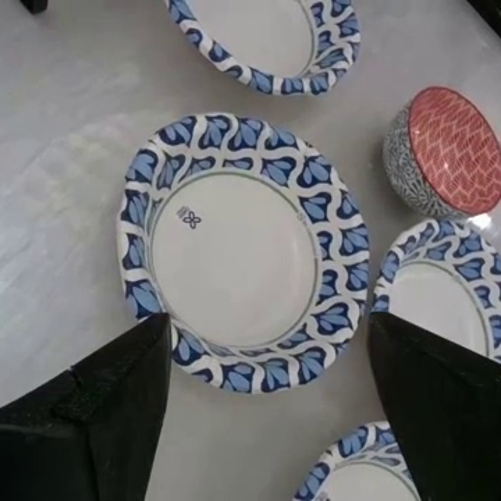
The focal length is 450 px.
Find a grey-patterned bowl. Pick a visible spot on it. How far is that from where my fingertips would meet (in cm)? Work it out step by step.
Where the fingertips would meet: pixel (271, 334), depth ~ 11.0 cm
Grey-patterned bowl: pixel (443, 159), depth ~ 38.0 cm
Ahead = object depth - fingertip depth = 38.0 - 11.0 = 27.0 cm
Right of the fingertips ~ 17.1 cm
Down from the fingertips ~ -10.1 cm
Distance = sqrt(ahead**2 + right**2 + down**2) = sqrt(27.0**2 + 17.1**2 + (-10.1)**2) = 33.5 cm
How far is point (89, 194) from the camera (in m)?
0.30
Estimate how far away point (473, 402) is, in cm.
6.7
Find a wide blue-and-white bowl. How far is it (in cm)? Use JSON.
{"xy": [334, 54], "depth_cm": 38.4}
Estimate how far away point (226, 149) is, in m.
0.32
